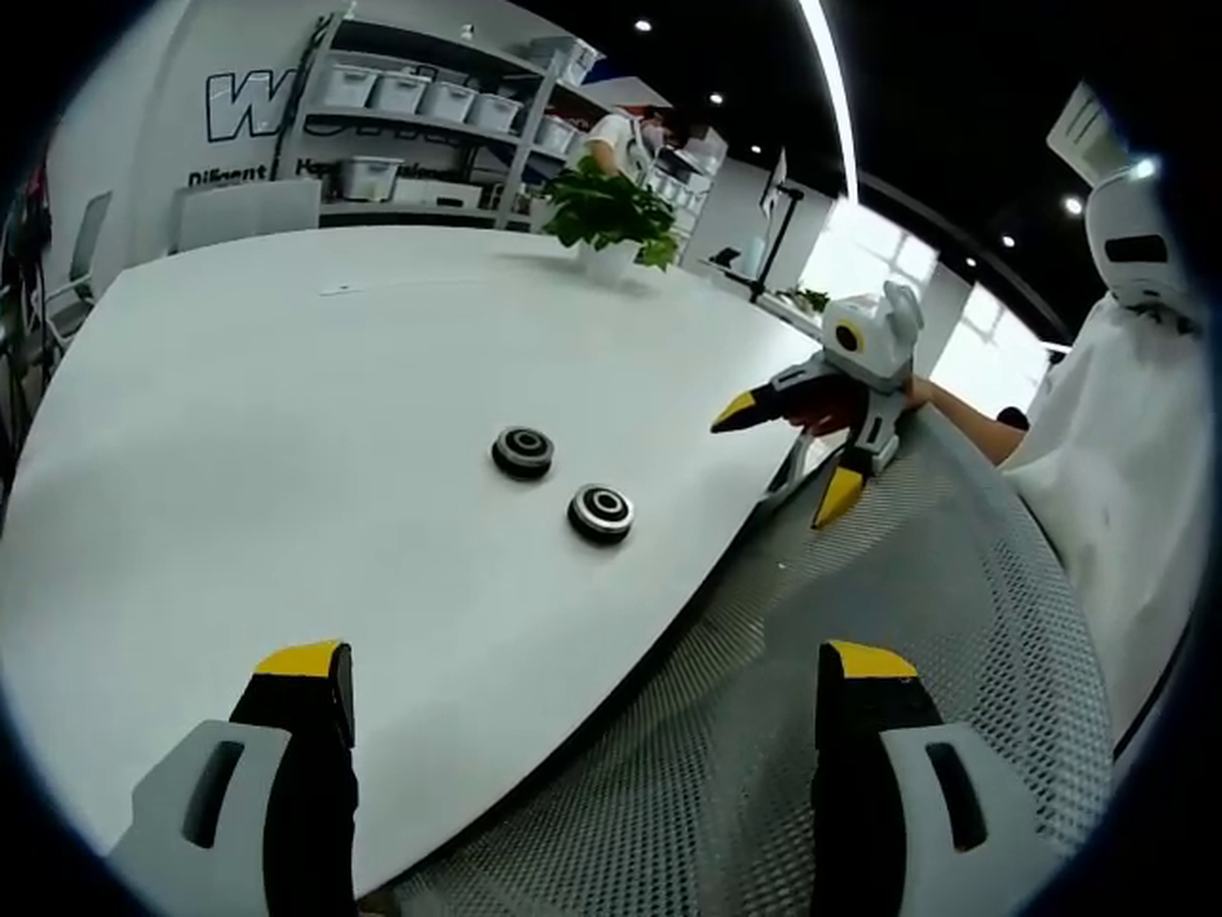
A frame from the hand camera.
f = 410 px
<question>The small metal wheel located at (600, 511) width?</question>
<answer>41 millimeters</answer>
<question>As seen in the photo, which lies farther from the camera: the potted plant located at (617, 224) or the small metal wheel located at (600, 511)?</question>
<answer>the potted plant</answer>
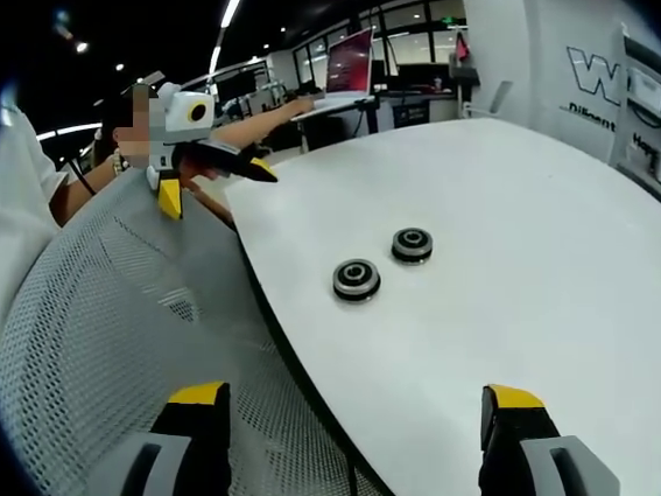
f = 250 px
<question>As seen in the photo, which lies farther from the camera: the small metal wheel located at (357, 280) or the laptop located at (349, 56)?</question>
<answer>the laptop</answer>
